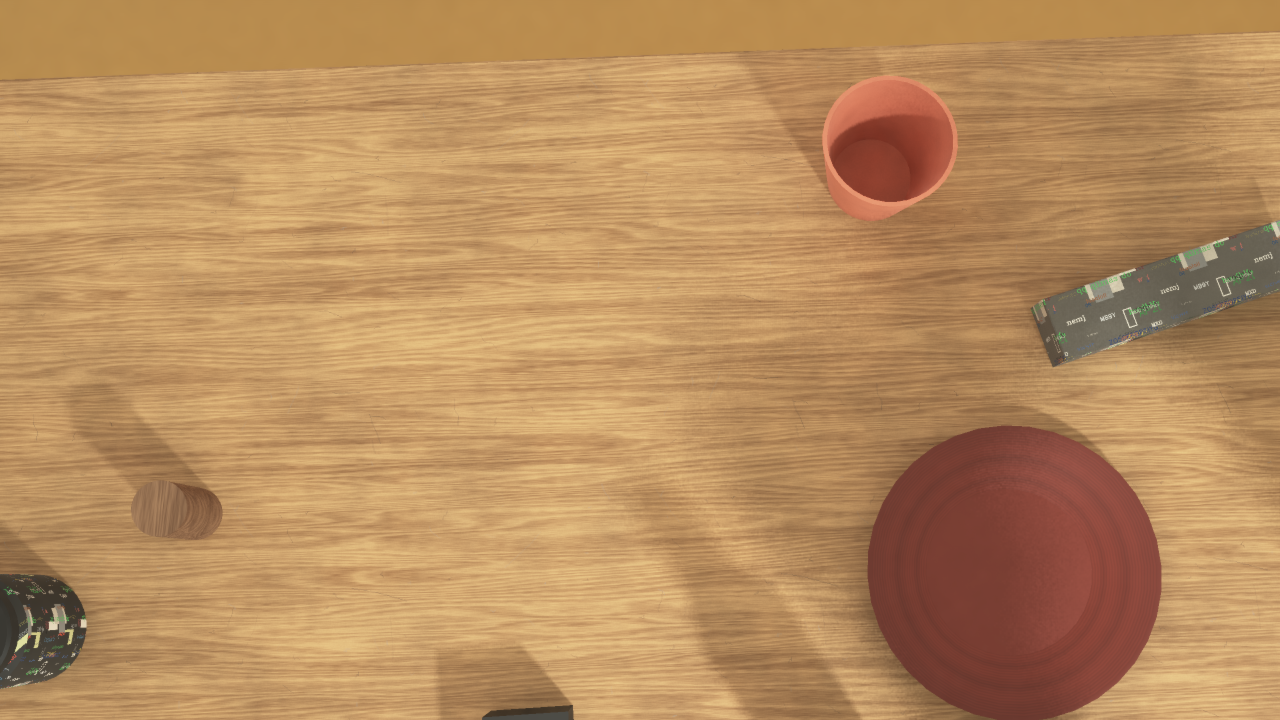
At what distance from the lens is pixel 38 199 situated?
1114 millimetres

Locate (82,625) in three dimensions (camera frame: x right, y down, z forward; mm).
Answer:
(-385, 183, 1057)

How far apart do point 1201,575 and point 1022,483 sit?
139mm

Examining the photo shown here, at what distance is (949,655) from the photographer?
3.439 ft

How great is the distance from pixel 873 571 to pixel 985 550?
83 mm

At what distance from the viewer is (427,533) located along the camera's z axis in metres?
1.075

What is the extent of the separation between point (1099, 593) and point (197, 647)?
62.7cm

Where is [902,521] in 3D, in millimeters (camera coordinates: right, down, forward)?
(181, 112, 1058)

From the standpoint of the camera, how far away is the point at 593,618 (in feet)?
3.495

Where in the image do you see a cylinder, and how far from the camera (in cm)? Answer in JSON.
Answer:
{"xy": [176, 511], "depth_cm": 99.9}

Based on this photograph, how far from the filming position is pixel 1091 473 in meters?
1.058

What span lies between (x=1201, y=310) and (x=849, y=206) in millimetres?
251

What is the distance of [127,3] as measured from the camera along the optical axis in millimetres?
1881

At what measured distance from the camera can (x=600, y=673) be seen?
1060 mm

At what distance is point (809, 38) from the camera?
73.29 inches
